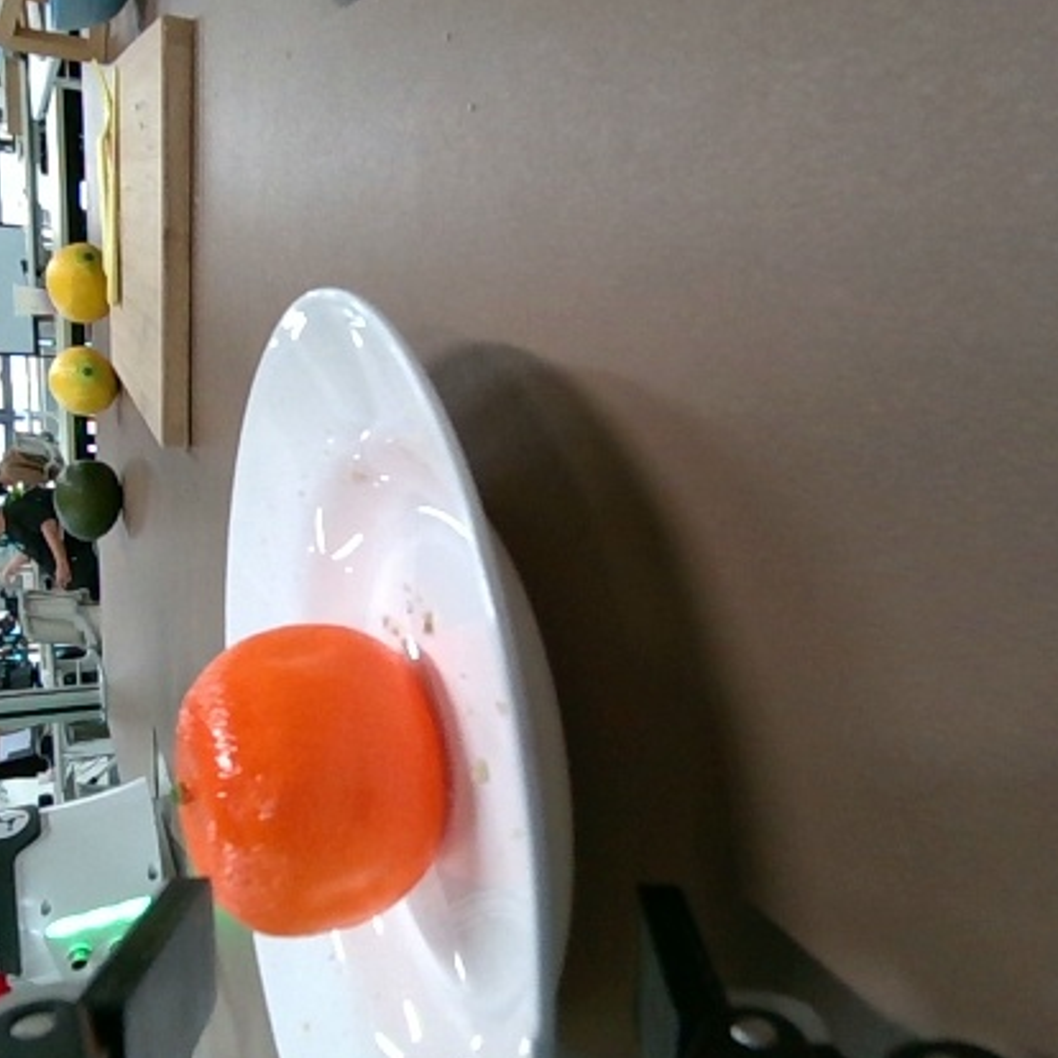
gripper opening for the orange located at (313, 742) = 2.4 inches
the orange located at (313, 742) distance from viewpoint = 8.3 inches
